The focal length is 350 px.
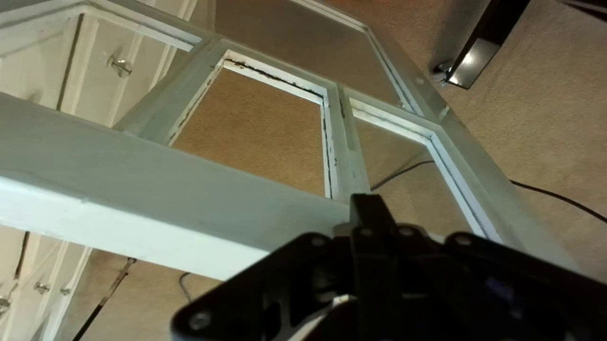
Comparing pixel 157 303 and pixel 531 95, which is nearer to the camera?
pixel 531 95

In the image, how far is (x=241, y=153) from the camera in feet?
3.836

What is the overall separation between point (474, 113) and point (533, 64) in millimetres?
206

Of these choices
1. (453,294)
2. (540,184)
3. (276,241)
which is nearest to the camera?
(453,294)

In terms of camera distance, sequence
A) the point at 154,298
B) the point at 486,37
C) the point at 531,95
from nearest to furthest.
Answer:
the point at 486,37 < the point at 531,95 < the point at 154,298

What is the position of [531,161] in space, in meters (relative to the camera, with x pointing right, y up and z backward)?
(0.787, 0.039, -1.216)

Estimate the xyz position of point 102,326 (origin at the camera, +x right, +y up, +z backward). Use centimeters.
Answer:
(-100.7, -76.1, -172.4)

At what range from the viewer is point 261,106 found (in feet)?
3.539

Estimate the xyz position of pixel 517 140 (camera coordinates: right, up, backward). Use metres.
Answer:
(0.708, 0.108, -1.171)

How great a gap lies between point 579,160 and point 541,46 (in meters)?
0.475

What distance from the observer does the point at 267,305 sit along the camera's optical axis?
0.096m

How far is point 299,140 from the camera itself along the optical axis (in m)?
1.144

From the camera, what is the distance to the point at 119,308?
1.641 meters

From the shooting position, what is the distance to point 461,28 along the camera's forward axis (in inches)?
38.02

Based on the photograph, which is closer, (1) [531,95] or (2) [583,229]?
(1) [531,95]

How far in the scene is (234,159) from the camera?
3.881ft

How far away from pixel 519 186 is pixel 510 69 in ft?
1.487

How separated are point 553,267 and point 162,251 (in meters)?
0.146

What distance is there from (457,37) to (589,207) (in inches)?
35.41

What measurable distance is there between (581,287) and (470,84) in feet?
3.161

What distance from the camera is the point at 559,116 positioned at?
112.7 centimetres

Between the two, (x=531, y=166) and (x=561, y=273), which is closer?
(x=561, y=273)

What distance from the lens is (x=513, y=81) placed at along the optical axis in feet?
3.476
